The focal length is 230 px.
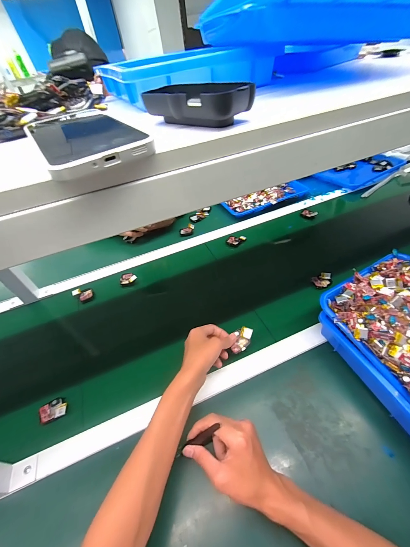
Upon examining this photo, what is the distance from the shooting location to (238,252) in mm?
716

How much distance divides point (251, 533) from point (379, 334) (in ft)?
1.114

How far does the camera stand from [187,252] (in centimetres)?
73.9

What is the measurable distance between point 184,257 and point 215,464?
0.517 m

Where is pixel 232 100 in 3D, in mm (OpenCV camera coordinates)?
(22, -139, 187)

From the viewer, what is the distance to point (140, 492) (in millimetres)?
274

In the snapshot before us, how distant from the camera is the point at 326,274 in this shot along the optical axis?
603 mm

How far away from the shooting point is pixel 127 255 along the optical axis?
2.696 ft

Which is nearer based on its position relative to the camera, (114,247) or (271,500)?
(271,500)

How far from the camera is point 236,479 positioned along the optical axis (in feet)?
1.004

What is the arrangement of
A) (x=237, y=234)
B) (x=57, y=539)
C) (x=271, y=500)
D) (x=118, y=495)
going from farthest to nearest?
(x=237, y=234)
(x=57, y=539)
(x=271, y=500)
(x=118, y=495)

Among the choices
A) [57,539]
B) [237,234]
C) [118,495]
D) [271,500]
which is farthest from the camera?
[237,234]

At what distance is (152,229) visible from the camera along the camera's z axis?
0.799 metres

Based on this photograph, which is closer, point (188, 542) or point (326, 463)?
point (188, 542)

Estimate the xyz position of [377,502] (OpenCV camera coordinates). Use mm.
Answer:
(240, 317, 325)

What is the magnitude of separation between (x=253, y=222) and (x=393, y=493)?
26.50 inches

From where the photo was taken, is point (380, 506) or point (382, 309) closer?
point (380, 506)

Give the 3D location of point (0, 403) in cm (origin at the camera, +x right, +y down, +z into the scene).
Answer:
(-60.9, 38.8, 69.9)

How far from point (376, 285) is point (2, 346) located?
990 mm

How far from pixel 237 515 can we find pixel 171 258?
57.1 cm

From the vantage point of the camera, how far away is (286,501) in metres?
0.294

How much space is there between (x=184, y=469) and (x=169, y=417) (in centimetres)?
14.5

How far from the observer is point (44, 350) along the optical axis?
0.806m
